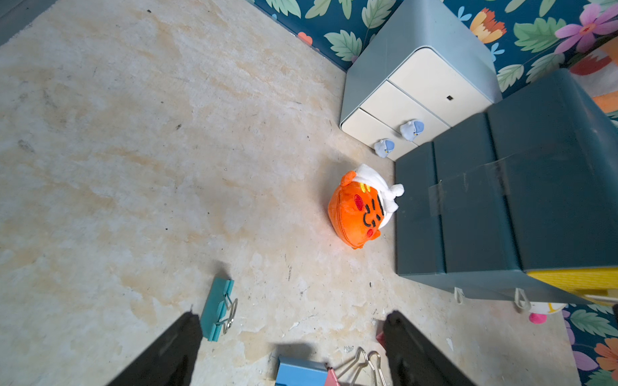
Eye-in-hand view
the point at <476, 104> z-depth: 31.6 centimetres.
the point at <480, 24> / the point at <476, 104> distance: 17.6 centimetres.
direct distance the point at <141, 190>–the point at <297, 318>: 21.7 centimetres.
